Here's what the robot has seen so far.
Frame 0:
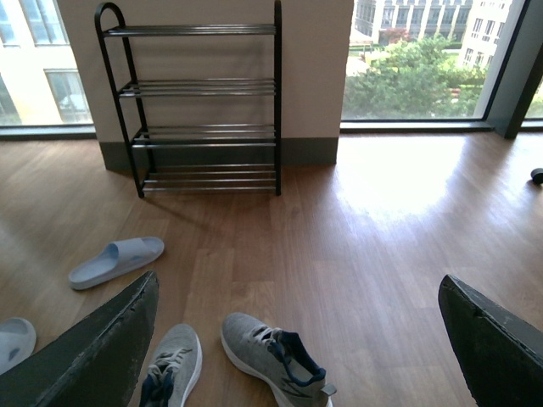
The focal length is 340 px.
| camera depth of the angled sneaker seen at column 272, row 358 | 53.8 cm |
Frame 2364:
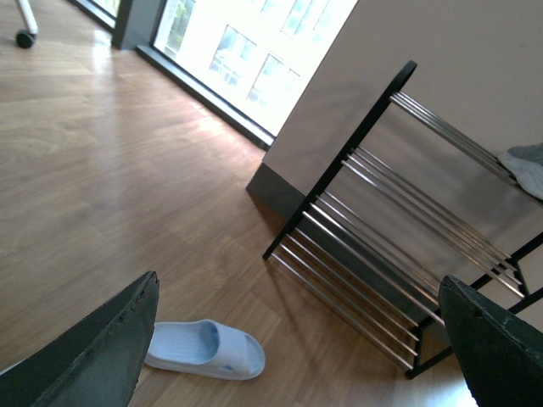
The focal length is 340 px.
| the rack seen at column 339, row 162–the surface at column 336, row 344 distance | 46.4 cm |
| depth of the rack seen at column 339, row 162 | 72.3 cm |
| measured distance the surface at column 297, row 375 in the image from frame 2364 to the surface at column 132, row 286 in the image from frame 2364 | 73.5 cm |
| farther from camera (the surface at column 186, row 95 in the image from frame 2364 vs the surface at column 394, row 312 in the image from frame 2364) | The surface at column 186, row 95 in the image from frame 2364 |
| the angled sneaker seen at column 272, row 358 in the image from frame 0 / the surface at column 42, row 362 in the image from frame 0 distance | 52.1 cm |
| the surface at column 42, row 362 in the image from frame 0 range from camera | 6.4 cm |
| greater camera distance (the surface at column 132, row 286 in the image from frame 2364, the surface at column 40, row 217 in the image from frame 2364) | The surface at column 40, row 217 in the image from frame 2364 |
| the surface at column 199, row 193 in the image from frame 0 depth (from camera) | 113.7 cm |
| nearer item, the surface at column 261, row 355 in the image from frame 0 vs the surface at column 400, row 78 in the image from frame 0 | The surface at column 261, row 355 in the image from frame 0 |
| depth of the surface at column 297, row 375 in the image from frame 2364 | 73.2 cm |
